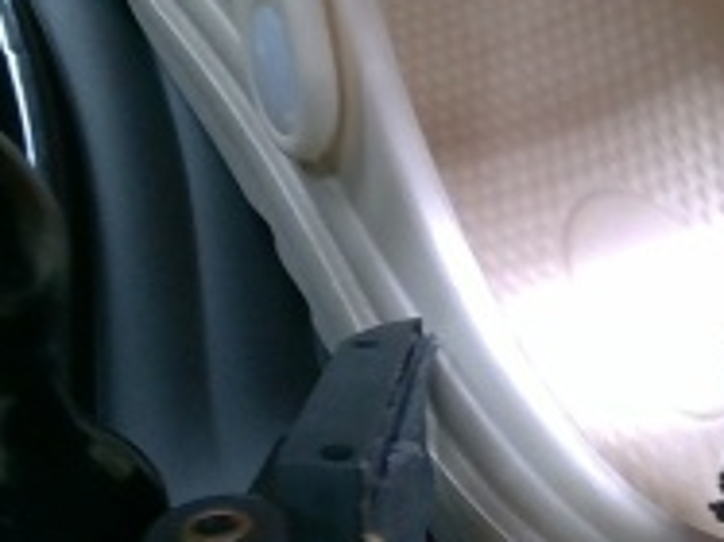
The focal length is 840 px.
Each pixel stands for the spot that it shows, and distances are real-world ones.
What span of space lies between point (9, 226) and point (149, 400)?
4.08 inches

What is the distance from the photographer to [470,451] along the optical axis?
97 millimetres

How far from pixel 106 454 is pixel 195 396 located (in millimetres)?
84

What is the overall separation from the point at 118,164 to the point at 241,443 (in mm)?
61

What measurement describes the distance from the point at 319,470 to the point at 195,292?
93mm

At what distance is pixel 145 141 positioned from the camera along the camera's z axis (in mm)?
175

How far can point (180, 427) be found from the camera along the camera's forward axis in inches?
5.95

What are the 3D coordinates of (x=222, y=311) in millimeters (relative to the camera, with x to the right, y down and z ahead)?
(-24, 8, 159)

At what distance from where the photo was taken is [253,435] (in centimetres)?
14.9

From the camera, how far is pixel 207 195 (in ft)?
0.55

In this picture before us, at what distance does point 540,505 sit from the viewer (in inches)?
4.15

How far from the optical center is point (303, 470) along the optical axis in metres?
0.07

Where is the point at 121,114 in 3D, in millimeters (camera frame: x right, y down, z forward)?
(-46, -30, 179)

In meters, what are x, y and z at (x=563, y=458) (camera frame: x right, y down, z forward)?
(0.025, 0.023, 0.101)

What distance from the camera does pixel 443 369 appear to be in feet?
0.31

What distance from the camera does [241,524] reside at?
7.0 centimetres
